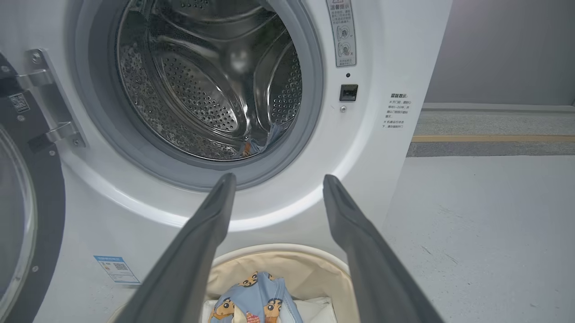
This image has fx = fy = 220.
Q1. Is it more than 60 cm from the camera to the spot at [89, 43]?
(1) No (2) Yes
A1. (1)

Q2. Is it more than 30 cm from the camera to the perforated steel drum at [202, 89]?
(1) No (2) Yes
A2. (2)

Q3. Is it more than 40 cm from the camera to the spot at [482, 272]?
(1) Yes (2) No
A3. (1)

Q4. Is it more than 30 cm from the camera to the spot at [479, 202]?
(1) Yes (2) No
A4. (1)

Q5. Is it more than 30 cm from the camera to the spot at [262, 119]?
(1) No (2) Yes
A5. (2)

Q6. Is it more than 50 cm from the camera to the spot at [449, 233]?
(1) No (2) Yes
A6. (2)

